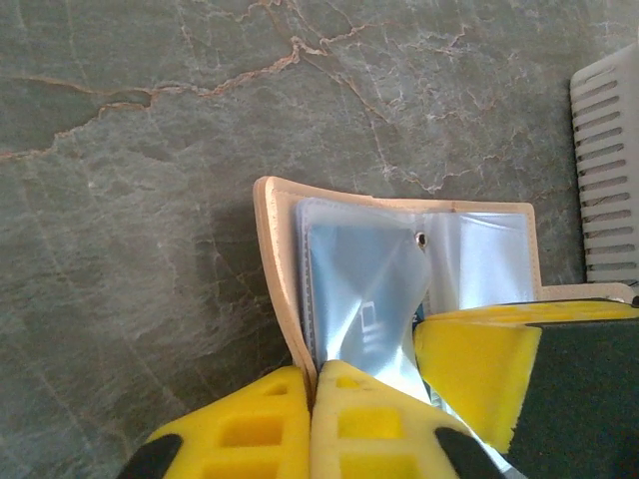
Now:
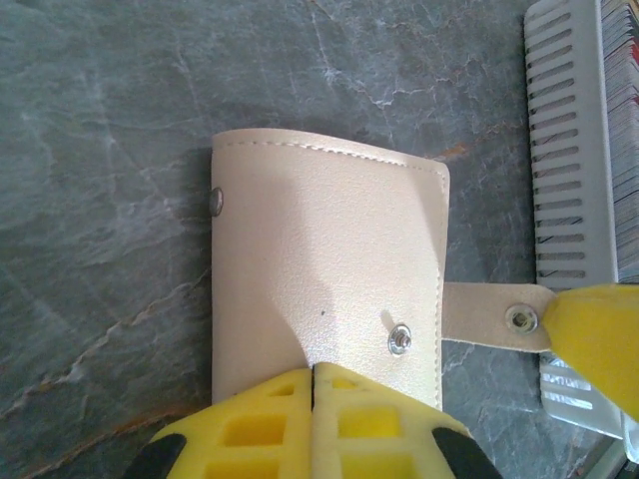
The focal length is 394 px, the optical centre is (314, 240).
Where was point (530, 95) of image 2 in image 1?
[579, 157]
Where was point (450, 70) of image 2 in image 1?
[497, 146]
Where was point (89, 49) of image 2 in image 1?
[202, 184]
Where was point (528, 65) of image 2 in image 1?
[576, 128]
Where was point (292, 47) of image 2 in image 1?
[354, 153]
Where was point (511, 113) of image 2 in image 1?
[559, 176]
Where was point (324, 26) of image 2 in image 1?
[382, 130]
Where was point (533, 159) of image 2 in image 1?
[584, 219]
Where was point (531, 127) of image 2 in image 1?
[581, 188]
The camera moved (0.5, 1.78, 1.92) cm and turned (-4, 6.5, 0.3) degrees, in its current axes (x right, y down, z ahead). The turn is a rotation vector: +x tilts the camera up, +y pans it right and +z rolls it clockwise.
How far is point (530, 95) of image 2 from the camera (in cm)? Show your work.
Same point in image 1: (579, 157)
Lens distortion: small
With the camera's turn undone = (579, 157) rotated by (4, -6.5, -0.3) degrees = (522, 133)
Disparity in y = 133 - 95 = 38 px
Pixels from centre = 133 - 240 = -107 px
Depth = (focal length * move down - pixels from centre * move ahead) / disparity = (394 * 1.78 - (-107) * 1.92) / 38 = (701.32 - (-205.44)) / 38 = 906.76 / 38 = 23.9 cm
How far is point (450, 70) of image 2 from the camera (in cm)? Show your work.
Same point in image 1: (497, 146)
Lens distortion: small
With the camera's turn undone = (497, 146) rotated by (4, -6.5, -0.3) degrees = (447, 120)
Disparity in y = 120 - 70 = 50 px
Pixels from centre = 120 - 240 = -120 px
Depth = (focal length * move down - pixels from centre * move ahead) / disparity = (394 * 1.78 - (-120) * 1.92) / 50 = (701.32 - (-230.4)) / 50 = 931.72 / 50 = 18.6 cm
